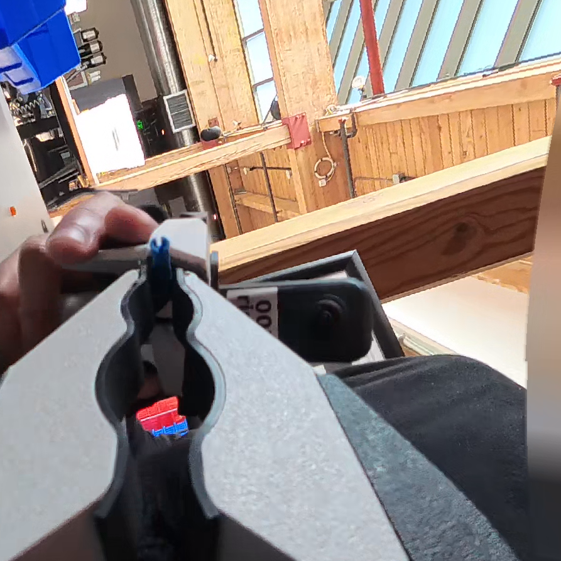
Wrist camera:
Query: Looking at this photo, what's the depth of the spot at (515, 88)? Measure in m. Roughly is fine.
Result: I'd estimate 3.32 m.
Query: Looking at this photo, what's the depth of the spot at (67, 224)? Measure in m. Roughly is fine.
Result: I'd estimate 0.17 m.
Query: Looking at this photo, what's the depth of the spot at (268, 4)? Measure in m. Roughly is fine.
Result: I'd estimate 5.36 m.
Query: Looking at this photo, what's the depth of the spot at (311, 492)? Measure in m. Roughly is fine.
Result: I'd estimate 0.07 m.
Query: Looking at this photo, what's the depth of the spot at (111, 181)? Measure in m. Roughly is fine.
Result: I'd estimate 4.44 m.
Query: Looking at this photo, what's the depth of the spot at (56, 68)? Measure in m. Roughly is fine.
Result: I'd estimate 0.57 m.
